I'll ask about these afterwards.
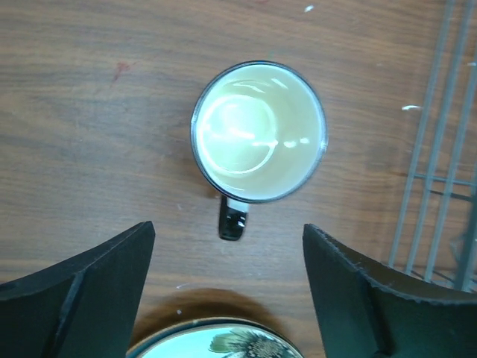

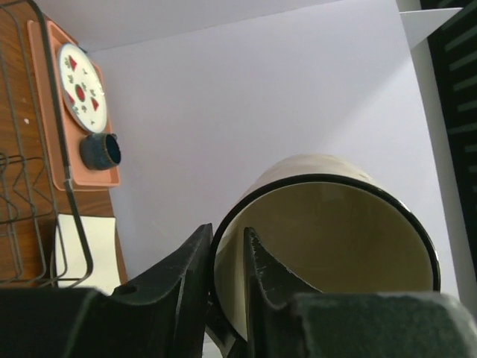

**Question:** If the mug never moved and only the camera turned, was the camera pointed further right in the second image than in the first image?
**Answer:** Yes

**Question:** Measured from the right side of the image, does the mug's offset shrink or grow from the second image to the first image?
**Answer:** Shrink

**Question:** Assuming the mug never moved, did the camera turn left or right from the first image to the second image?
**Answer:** Right

